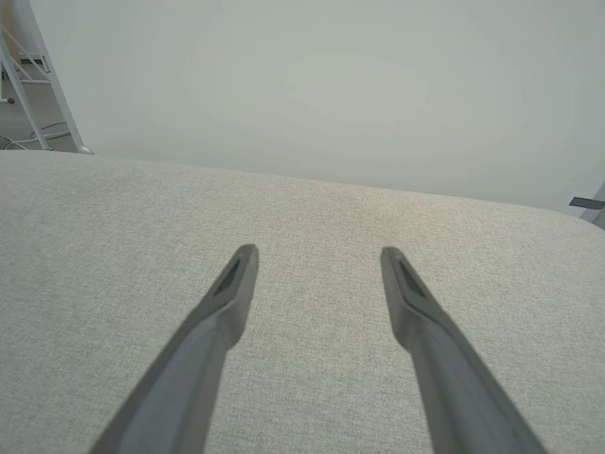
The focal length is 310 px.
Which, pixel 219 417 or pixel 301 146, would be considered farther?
pixel 301 146

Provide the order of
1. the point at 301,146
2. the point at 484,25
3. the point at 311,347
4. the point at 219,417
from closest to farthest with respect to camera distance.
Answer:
the point at 219,417
the point at 311,347
the point at 484,25
the point at 301,146

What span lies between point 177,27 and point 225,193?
0.393 m

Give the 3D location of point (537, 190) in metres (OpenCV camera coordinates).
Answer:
(0.472, -0.073, 0.606)

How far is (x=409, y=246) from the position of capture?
33.6 centimetres

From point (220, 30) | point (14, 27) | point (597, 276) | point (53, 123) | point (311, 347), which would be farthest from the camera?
point (14, 27)

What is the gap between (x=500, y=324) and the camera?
0.855ft

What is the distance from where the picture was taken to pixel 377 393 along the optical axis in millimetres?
213

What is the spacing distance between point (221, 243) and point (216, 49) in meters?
0.444

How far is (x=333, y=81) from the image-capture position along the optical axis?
1.869 feet

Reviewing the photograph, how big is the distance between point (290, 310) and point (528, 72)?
1.810 feet

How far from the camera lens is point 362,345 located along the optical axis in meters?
0.238

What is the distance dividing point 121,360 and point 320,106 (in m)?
0.530

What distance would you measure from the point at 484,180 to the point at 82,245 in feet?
2.213

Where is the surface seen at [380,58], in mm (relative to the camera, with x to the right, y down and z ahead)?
(136, -292, 529)

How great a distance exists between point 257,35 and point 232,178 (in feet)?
0.948

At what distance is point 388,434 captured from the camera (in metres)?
0.194

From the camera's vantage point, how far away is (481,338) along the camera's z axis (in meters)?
0.248

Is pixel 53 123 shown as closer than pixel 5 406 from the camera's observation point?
No

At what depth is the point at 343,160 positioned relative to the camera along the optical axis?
660 mm

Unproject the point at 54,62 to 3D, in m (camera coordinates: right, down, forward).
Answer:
(-0.553, -0.367, 0.675)

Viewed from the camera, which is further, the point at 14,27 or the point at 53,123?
the point at 14,27

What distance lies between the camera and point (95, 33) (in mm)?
614
